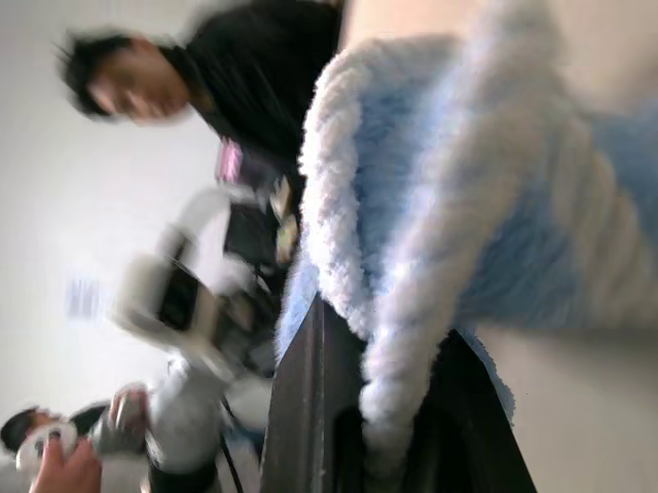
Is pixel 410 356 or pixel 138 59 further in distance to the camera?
pixel 138 59

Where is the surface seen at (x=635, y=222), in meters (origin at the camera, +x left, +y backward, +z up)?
(-0.058, -0.074, 0.004)

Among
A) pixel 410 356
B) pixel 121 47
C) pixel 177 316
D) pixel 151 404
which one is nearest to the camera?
pixel 410 356

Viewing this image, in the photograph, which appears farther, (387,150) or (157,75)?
(157,75)

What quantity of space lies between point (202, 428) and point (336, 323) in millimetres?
333

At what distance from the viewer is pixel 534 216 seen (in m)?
0.067

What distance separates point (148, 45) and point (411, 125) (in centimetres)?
100.9

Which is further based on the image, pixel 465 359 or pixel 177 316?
pixel 177 316

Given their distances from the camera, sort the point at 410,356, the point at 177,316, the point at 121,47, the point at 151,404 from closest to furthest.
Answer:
the point at 410,356 < the point at 177,316 < the point at 151,404 < the point at 121,47

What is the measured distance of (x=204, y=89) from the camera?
0.913 m

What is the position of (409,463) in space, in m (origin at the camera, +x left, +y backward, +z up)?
(-0.012, -0.056, -0.031)

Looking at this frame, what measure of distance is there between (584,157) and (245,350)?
0.788 ft

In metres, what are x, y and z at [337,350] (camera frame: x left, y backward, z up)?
(-0.002, -0.061, -0.016)

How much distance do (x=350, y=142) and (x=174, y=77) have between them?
3.183 ft

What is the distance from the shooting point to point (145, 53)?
2.895 feet

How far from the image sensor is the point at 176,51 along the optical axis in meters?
0.896

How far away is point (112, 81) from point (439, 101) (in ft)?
3.265

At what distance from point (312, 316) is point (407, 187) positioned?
0.084ft

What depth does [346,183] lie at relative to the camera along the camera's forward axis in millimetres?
65

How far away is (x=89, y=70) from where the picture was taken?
2.825ft

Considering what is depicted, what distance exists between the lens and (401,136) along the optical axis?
6.7 cm

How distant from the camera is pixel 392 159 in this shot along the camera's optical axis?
6.6 centimetres

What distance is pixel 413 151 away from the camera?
65mm
